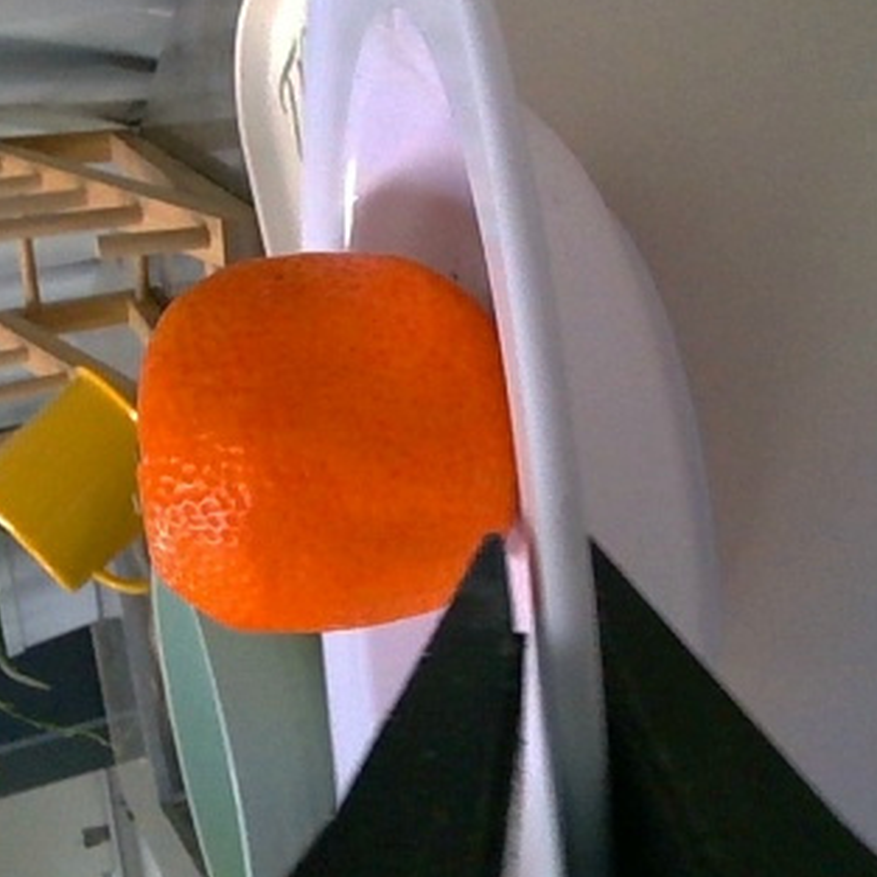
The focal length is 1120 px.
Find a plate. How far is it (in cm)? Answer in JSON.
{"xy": [432, 169], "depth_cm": 20.1}
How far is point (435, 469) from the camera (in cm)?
14.9
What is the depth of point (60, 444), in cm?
46.9
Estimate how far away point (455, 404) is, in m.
0.151
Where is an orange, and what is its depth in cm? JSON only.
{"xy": [326, 472], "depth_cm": 14.8}
